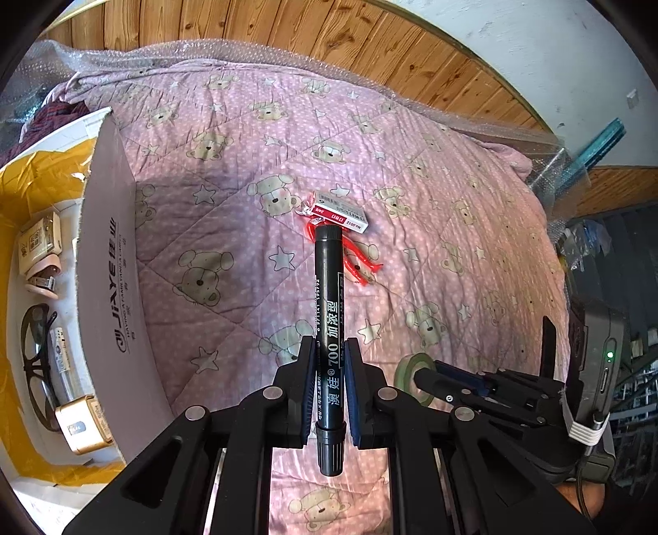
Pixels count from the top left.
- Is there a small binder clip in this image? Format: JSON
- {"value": false}
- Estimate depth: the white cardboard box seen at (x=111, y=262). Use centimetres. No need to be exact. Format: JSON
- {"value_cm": 14}
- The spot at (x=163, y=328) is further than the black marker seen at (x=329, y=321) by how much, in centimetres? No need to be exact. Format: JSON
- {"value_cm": 9}
